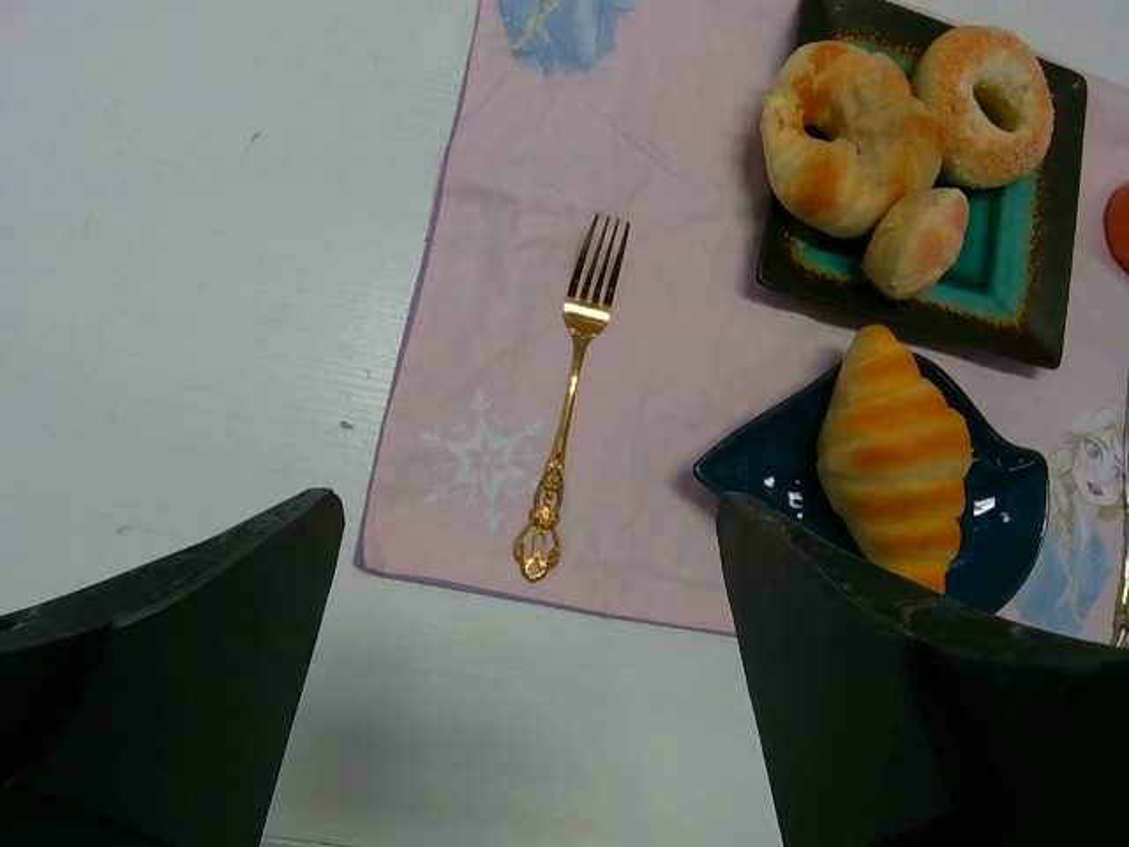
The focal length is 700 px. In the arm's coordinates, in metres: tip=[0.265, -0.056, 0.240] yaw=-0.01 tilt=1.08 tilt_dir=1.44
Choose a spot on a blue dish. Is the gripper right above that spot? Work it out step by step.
Blue dish: at (766, 459)
Going straight down, the gripper lands at: (453, 536)
Error right in the image ≈ 0.166 m
Error up in the image ≈ 0.042 m
Image right, in the arm's axes = (cos(yaw), sin(yaw)) = (cos(-0.01), sin(-0.01)) = (1.000, -0.010)
Image up, in the arm's axes = (-sin(yaw), cos(yaw)) = (0.010, 1.000)
Move = error right · image right + error up · image up = 0.166 · (1.000, -0.010) + 0.042 · (0.010, 1.000) = (0.166, 0.040) m
New position = tip + move = (0.265, -0.056) + (0.166, 0.040) = (0.431, -0.016) m
Distance to move = √(0.166² + 0.040²) = 0.171 m
Lined up (within 0.02 m)? 0.171 ≥ 0.02, so no
